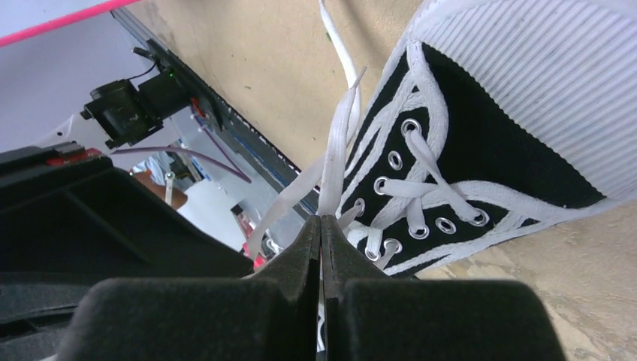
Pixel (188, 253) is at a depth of 5.1 in.
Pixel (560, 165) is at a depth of 3.5 in.
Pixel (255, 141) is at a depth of 17.8 in.
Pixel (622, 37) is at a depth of 2.6 in.
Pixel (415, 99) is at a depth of 4.6 in.
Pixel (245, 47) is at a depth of 11.8 in.
